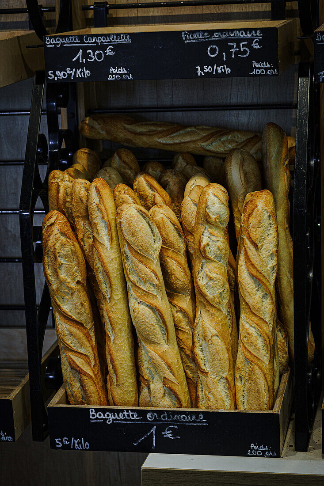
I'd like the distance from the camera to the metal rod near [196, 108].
Approx. 183cm
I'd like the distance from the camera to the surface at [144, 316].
Approx. 152cm
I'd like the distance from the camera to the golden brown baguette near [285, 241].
Approx. 162cm
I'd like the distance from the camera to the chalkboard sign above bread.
Approx. 149cm
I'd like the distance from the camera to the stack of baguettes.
Approx. 158cm
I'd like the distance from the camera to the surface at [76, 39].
Approx. 152cm
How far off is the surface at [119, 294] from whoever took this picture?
Approx. 157cm
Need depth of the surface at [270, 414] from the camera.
Approx. 150cm
